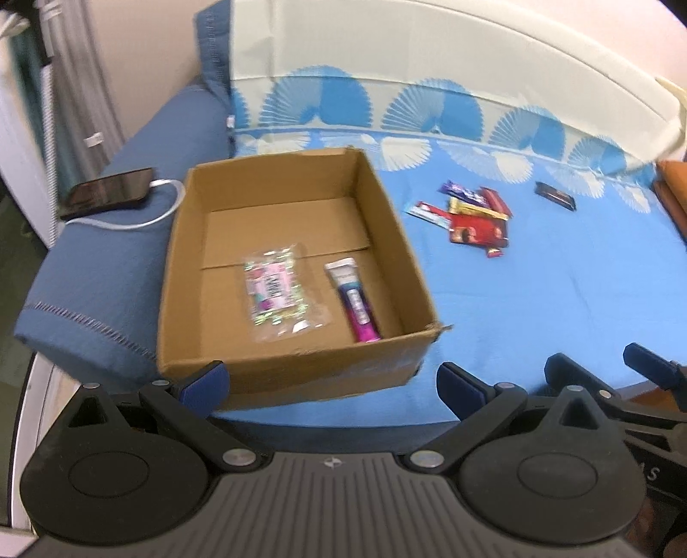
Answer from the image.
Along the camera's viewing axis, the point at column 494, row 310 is 18.1 inches out.
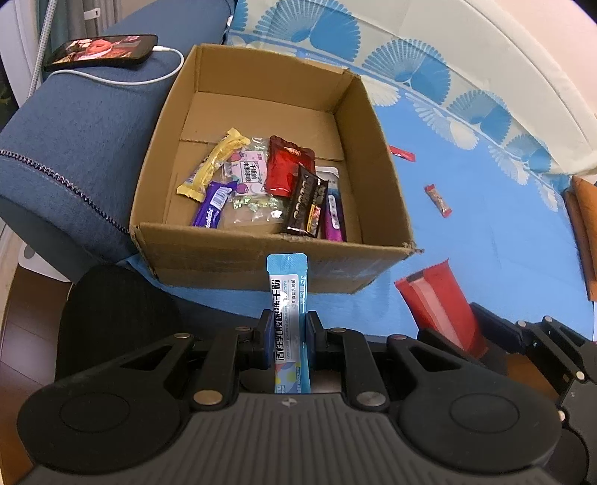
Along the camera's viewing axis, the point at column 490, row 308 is 17.2 inches out.
